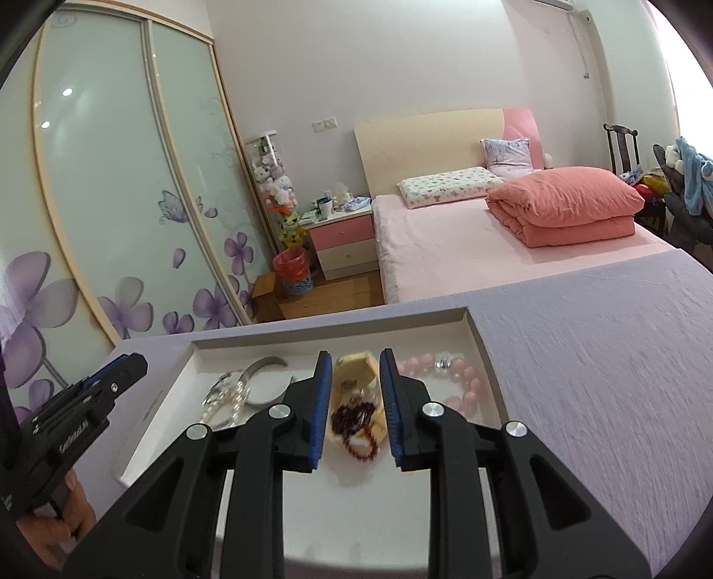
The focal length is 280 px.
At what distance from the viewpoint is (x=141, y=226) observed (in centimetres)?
91.2

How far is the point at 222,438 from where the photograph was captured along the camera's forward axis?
0.066 metres

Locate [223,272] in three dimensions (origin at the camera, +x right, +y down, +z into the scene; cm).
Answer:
(-76.7, -10.0, 145.9)

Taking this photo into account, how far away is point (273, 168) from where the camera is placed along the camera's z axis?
178.5 cm

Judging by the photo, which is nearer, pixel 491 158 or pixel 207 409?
pixel 207 409

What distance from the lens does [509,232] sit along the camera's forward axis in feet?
3.556

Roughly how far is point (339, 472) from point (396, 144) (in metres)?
2.047

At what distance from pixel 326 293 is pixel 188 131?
56.45 inches

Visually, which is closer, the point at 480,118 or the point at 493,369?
the point at 493,369

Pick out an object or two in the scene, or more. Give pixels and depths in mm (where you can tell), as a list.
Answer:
- lavender-covered table [601,356]
- dark red bead bracelet [356,421]
- pink bead bracelet [463,382]
- yellow watch [351,367]: 214 mm
- silver bangle [263,367]
- shallow white tray [329,331]: 272 mm

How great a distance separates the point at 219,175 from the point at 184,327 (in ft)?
3.399

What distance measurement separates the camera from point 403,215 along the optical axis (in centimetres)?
154.3

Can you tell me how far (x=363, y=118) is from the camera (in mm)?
1771

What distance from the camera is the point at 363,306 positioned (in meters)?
1.668

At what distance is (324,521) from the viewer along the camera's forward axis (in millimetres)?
134

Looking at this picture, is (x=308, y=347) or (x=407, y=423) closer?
(x=407, y=423)

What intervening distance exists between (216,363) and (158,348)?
0.188 metres

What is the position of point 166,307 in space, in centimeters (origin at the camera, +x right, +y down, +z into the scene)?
(-84.7, 8.2, 101.9)
